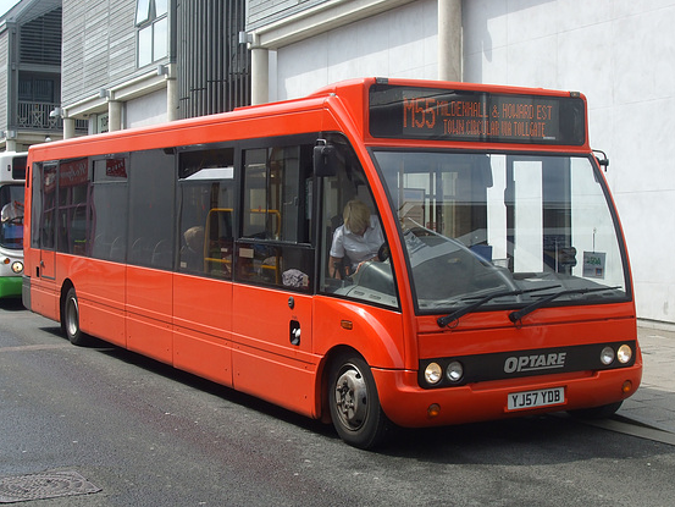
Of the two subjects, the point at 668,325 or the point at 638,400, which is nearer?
the point at 638,400

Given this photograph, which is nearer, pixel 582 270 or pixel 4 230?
pixel 582 270

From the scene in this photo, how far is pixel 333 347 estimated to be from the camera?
699 centimetres

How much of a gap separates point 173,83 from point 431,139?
21.4 m

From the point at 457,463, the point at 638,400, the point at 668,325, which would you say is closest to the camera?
the point at 457,463

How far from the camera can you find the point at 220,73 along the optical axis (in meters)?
25.5

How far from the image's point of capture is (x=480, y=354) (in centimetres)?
656

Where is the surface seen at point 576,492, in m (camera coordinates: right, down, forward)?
(1.41, 1.41, 5.73)

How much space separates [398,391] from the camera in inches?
250

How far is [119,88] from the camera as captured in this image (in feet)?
102

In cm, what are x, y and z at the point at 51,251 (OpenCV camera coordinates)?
(-388, -3, 1319)

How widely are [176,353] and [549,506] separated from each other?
4.93m

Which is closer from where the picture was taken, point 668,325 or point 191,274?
point 191,274

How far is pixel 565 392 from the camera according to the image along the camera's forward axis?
6.92 metres

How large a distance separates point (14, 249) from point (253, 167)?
1099 cm

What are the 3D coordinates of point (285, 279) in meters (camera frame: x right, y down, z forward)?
(-0.41, 0.20, 7.65)

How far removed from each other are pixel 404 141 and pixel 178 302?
3496mm

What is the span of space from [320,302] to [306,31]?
47.0ft

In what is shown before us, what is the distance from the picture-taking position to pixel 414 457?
21.7 feet

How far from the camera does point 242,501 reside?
547 centimetres

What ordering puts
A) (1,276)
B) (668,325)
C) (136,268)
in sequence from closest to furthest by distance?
(136,268), (668,325), (1,276)

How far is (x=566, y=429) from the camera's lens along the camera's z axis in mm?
7550

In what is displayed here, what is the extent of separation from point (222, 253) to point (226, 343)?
0.80 m
